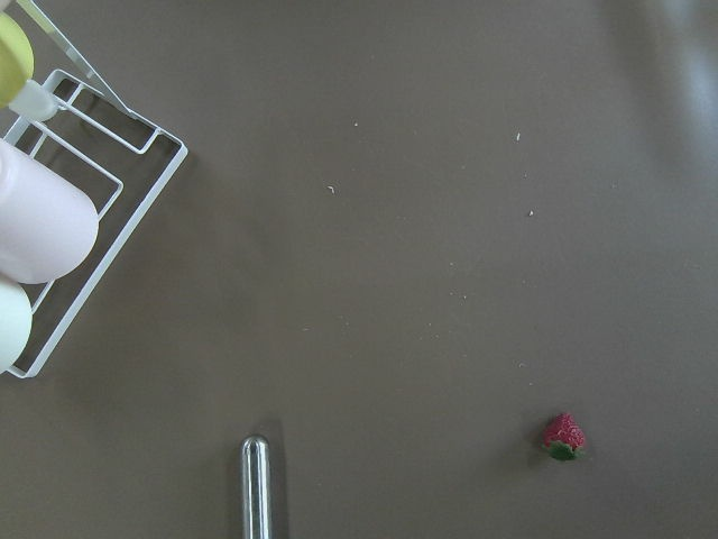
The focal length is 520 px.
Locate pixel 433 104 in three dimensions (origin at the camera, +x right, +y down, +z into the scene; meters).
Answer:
(0.067, -0.151, 0.470)

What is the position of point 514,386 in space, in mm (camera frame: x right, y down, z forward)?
(130, 96, 439)

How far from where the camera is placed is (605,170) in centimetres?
47.1

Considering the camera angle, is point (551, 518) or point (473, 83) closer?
point (551, 518)

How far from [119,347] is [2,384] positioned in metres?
0.095

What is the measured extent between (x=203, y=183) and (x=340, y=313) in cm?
16.2

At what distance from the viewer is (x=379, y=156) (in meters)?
0.460

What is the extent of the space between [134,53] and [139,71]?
0.059ft

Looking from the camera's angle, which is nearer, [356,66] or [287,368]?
[287,368]

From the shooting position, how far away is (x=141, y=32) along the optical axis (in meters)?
0.464

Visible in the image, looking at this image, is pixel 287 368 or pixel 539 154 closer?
pixel 287 368

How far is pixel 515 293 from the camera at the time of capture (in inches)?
17.74

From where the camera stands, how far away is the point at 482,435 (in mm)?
432

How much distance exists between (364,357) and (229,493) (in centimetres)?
15.1

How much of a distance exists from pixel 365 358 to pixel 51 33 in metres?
0.321

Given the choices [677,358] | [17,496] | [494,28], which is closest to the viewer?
[17,496]

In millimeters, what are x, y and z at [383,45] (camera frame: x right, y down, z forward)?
(21, -207, 476)

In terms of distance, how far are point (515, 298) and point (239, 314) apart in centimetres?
23.5

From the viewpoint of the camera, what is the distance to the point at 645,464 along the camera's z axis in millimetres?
436

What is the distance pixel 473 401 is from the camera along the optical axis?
1.428ft

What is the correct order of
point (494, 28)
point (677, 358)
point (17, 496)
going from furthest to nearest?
point (494, 28) > point (677, 358) > point (17, 496)

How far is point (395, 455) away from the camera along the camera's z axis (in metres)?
0.425

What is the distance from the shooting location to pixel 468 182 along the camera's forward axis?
1.515 feet
